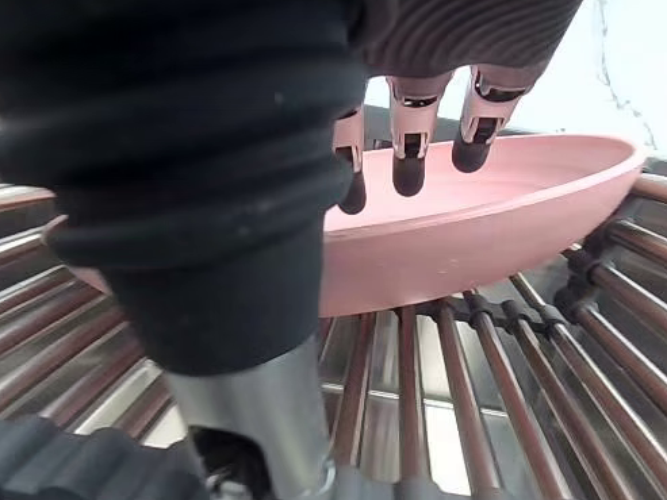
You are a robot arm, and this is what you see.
**What's the distance from my viewpoint to pixel (217, 481)?**
Roughly 58 millimeters

**For this photo, is pixel (537, 4) or pixel (142, 80) closer to the camera?**
Pixel (142, 80)

**Does the camera see pixel (264, 197) at a greater distance than pixel (556, 249)?**
No

**Could you estimate how far pixel (94, 137) is from the camera?**
Roughly 43 millimeters

